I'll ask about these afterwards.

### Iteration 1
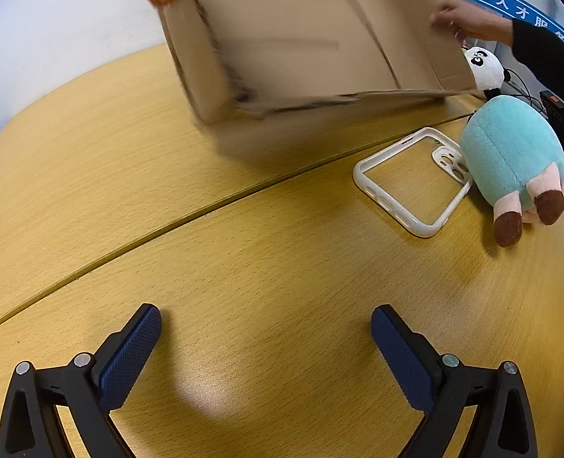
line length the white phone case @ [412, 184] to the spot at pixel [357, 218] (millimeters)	69
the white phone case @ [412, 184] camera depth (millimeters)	179
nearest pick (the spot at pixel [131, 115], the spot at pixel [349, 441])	spot at pixel [349, 441]
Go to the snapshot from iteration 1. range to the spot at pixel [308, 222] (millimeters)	149

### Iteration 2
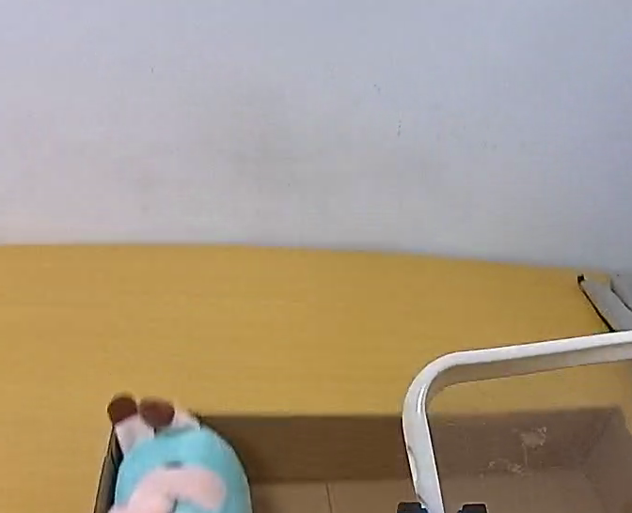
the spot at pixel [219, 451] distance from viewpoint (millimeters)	380

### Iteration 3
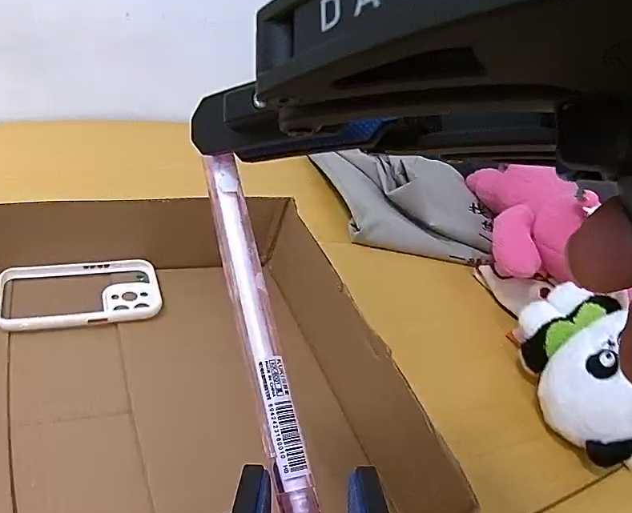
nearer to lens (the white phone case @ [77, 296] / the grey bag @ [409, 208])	white phone case
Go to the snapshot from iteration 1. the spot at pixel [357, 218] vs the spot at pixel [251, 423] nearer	spot at pixel [251, 423]
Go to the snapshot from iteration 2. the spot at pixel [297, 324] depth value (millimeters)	709
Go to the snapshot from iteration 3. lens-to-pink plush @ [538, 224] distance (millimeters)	606
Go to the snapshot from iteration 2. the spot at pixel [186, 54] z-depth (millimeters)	746
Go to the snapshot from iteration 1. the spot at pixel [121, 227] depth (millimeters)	138
